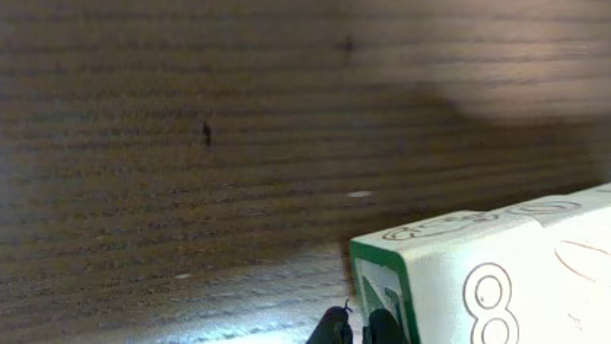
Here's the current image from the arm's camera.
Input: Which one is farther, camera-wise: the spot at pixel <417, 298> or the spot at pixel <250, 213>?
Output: the spot at pixel <250, 213>
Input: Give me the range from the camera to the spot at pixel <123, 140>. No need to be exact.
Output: 104 mm
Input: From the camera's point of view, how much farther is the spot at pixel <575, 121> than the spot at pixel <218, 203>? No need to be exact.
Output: 20 mm
